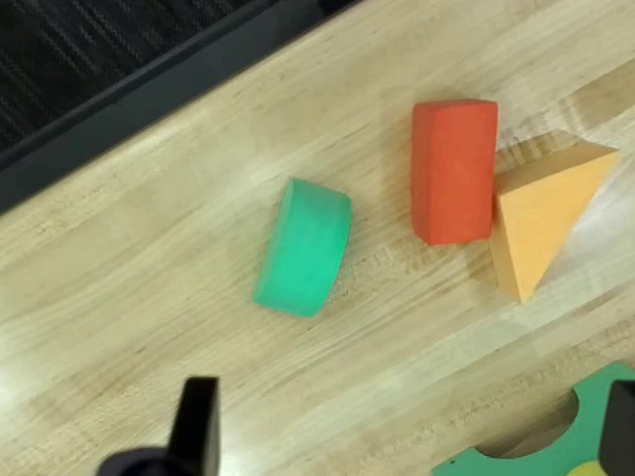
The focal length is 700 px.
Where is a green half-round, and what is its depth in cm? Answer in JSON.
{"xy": [302, 248], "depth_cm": 39.3}
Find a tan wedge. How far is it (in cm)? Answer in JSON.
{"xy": [548, 212], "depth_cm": 40.1}
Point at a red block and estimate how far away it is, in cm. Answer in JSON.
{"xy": [455, 172], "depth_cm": 38.4}
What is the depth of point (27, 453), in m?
0.464
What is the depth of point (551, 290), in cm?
46.4
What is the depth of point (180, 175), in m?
0.406
